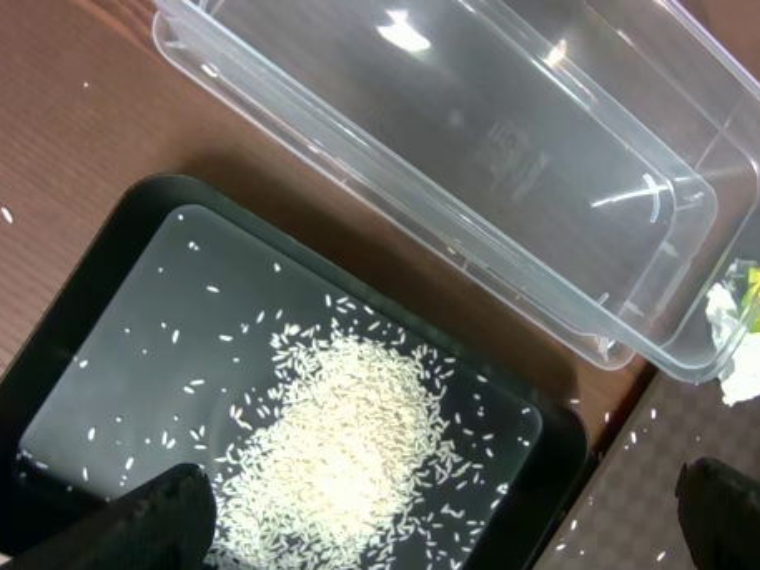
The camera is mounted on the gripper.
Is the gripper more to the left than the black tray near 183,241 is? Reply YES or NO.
NO
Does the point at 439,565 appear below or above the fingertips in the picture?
In the picture, the point at 439,565 is below the fingertips.
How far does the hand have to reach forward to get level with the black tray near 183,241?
Around 0.193 meters forward.
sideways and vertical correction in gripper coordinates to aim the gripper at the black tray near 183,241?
It's 0.133 meters left and 0.024 meters down.
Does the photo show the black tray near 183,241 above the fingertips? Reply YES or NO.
YES.
